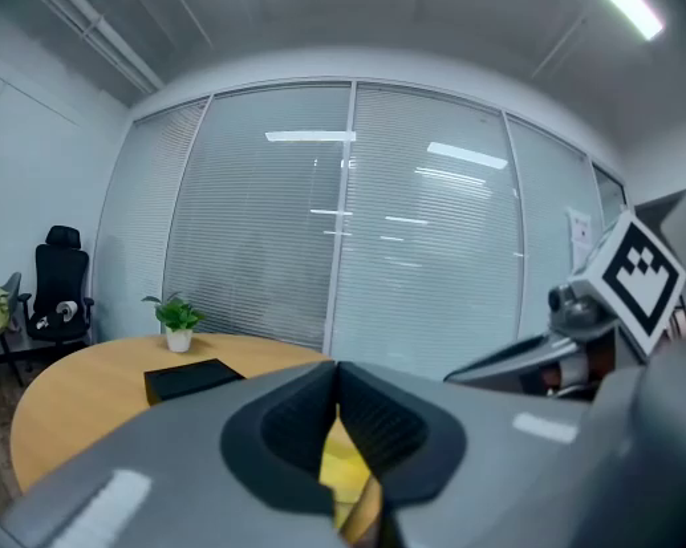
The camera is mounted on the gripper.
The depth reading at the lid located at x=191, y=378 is 36 centimeters.
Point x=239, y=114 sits 104 centimeters from the camera.
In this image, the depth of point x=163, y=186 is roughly 102 centimeters.
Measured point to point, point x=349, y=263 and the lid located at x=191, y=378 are 80 centimeters apart.
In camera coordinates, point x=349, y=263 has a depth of 101 centimeters.
